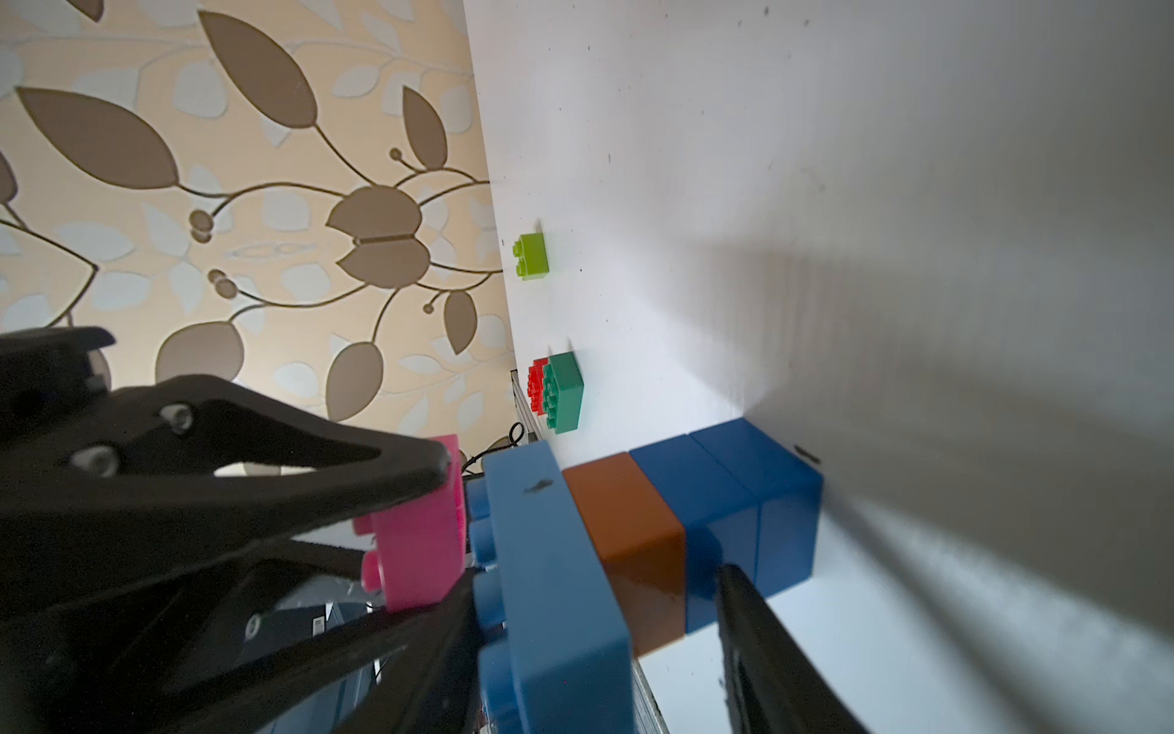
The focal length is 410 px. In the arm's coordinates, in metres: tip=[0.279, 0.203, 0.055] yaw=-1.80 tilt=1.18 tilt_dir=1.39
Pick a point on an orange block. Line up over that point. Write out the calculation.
Orange block: pixel (635, 545)
Where the gripper would land: (778, 521)
Gap right in the picture ≈ 0.008 m, after correcting for the viewing angle (in raw pixels, the point is left of the landing spot)
Gap up in the picture ≈ 0.023 m, after correcting for the viewing angle (in raw pixels, the point is below the landing spot)
Picture right, in the arm's axes = (cos(yaw), sin(yaw)) = (cos(-1.80), sin(-1.80)) = (-0.227, -0.974)
Picture up, in the arm's axes = (-sin(yaw), cos(yaw)) = (0.974, -0.227)
Move = gap right × picture right + gap up × picture up = 0.008 × (-0.227, -0.974) + 0.023 × (0.974, -0.227) = (0.021, -0.013) m
Goal = tip + move = (0.279, 0.203) + (0.021, -0.013) = (0.300, 0.190) m
Length of the move = √(0.021² + (-0.013)²) = 0.025 m
Already lined up (within 0.02 m)? 0.025 ≥ 0.02, so no
